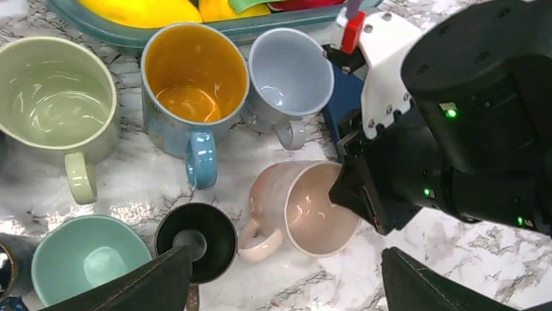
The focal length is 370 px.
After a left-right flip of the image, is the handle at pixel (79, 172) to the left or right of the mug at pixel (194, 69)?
right

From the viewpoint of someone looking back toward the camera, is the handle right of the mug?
yes

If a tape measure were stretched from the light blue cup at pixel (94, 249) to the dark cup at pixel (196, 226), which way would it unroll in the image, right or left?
right

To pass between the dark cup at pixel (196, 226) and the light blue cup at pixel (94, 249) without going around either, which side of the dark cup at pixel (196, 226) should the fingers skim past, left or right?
left

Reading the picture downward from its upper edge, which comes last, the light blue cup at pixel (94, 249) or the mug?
the light blue cup

